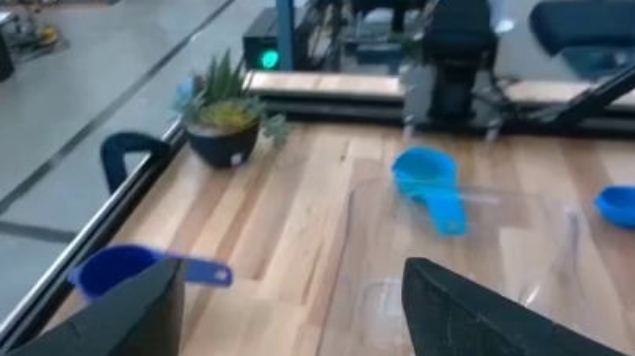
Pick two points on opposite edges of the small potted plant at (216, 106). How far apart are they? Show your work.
Physical span ≈ 12.3 cm
Edge pixels: (190, 76), (251, 148)
Span in the image = √((251 − 190)² + (148 − 76)²) = 94 px
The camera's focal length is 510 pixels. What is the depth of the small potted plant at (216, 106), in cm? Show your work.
Distance from the camera = focal length × physical span ÷ span in the image = 510 × 12.3 ÷ 94 = 66.7 cm
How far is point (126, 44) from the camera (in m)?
4.088
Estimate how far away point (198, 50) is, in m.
3.816
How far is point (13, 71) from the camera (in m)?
3.766
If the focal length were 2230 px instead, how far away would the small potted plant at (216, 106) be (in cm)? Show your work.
Distance from the camera = focal length × physical span ÷ span in the image = 2230 × 12.3 ÷ 94 = 291.8 cm
